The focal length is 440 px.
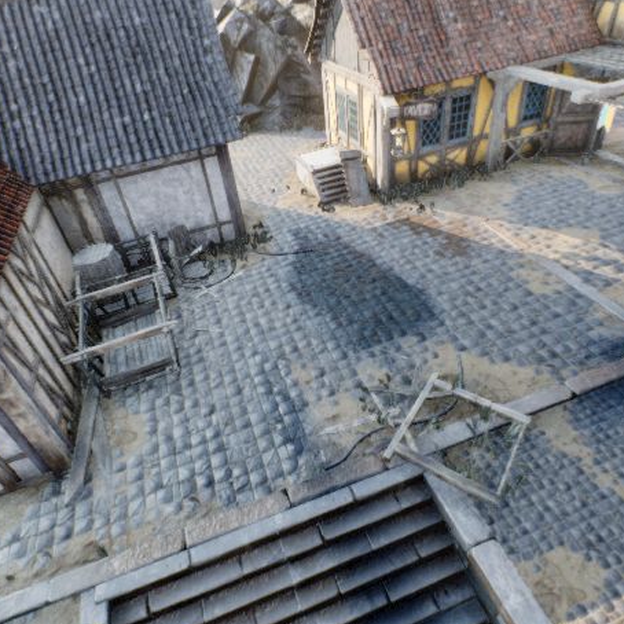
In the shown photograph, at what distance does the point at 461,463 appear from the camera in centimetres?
649

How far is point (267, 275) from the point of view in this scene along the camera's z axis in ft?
33.7

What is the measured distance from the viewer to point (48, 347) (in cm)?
725

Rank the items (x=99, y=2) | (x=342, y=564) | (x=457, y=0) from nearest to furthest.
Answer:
1. (x=342, y=564)
2. (x=99, y=2)
3. (x=457, y=0)

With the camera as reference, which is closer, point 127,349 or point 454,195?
point 127,349

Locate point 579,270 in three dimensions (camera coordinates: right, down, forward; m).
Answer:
(5.52, -0.91, 9.37)

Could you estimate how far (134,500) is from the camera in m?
6.44

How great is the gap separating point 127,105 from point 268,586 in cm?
877

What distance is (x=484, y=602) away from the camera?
5.92 meters

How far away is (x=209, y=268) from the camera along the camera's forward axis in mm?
10588

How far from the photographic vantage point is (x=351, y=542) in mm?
6142

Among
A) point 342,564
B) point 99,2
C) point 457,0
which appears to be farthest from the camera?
point 457,0

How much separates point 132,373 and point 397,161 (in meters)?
8.83

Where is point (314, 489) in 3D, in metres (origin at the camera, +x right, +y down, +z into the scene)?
(0.01, 2.43, 6.28)

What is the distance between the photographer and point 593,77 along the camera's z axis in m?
12.4

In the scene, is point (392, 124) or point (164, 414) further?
point (392, 124)

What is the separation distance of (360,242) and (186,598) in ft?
26.2

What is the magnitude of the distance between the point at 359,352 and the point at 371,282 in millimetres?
2105

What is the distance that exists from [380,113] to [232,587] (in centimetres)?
1052

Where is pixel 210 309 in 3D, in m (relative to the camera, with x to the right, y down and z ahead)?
(-2.22, -0.07, 9.52)

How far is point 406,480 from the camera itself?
6351 millimetres

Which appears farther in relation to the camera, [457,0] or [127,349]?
[457,0]

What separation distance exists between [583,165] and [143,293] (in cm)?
1260
